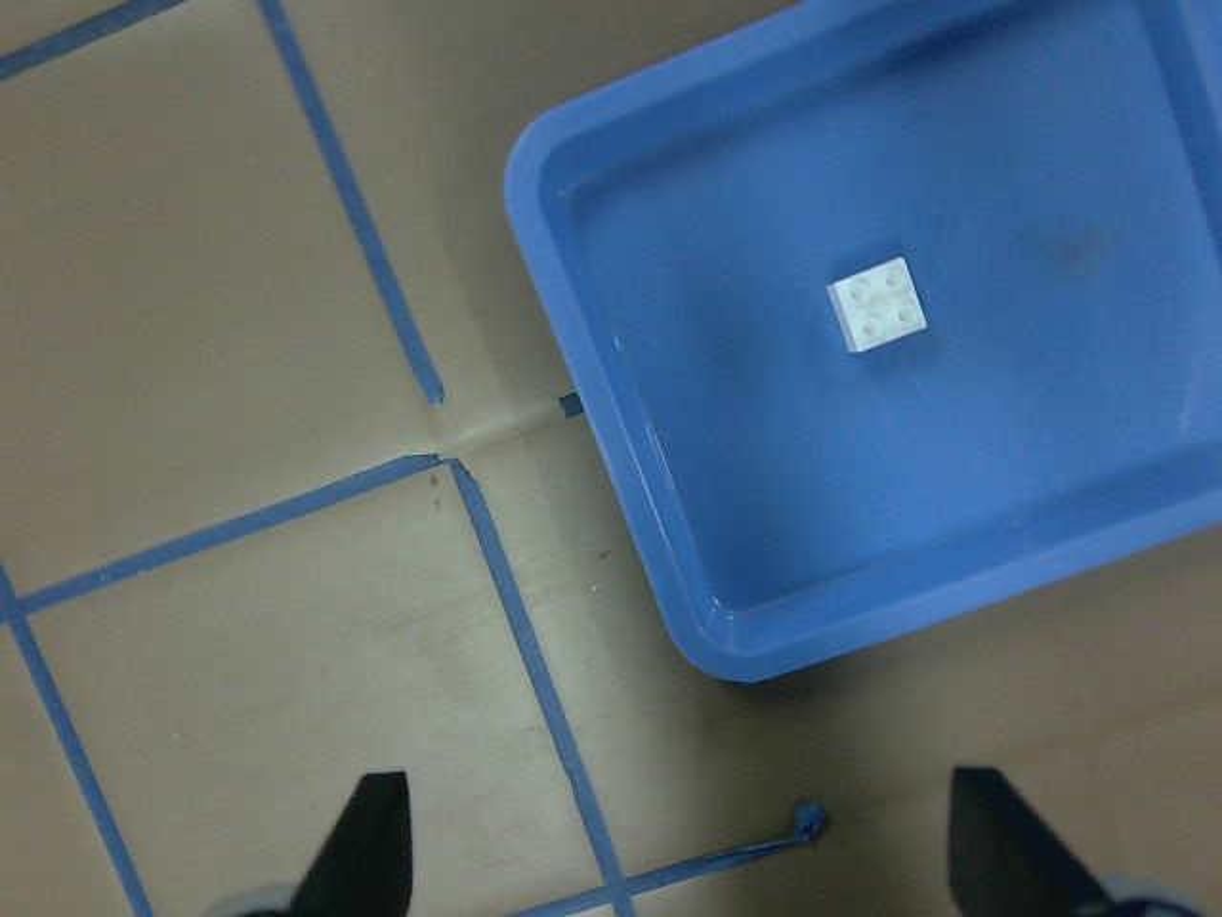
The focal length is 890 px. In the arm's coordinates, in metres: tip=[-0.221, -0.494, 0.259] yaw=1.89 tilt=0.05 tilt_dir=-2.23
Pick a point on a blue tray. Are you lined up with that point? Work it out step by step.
Blue tray: pixel (825, 497)
Going straight down, the gripper lands at: (662, 550)
Error right in the picture ≈ 0.079 m
Error up in the picture ≈ 0.018 m
Picture right, in the arm's axes = (cos(yaw), sin(yaw)) = (cos(1.89), sin(1.89)) = (-0.314, 0.949)
Picture up, in the arm's axes = (-sin(yaw), cos(yaw)) = (-0.949, -0.314)
Move = error right × picture right + error up × picture up = 0.079 × (-0.314, 0.949) + 0.018 × (-0.949, -0.314) = (-0.042, 0.069) m
New position = tip + move = (-0.221, -0.494) + (-0.042, 0.069) = (-0.263, -0.425) m
Distance to move = √((-0.042)² + 0.069²) = 0.081 m
Lined up (within 0.02 m)? 0.081 ≥ 0.02, so no
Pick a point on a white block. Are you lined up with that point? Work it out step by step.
White block: pixel (875, 304)
Going straight down, the gripper lands at: (662, 550)
Error right in the picture ≈ 0.096 m
Error up in the picture ≈ 0.106 m
Picture right, in the arm's axes = (cos(yaw), sin(yaw)) = (cos(1.89), sin(1.89)) = (-0.314, 0.949)
Picture up, in the arm's axes = (-sin(yaw), cos(yaw)) = (-0.949, -0.314)
Move = error right × picture right + error up × picture up = 0.096 × (-0.314, 0.949) + 0.106 × (-0.949, -0.314) = (-0.131, 0.058) m
New position = tip + move = (-0.221, -0.494) + (-0.131, 0.058) = (-0.352, -0.436) m
Distance to move = √((-0.131)² + 0.058²) = 0.143 m
Lined up (within 0.02 m)? 0.143 ≥ 0.02, so no
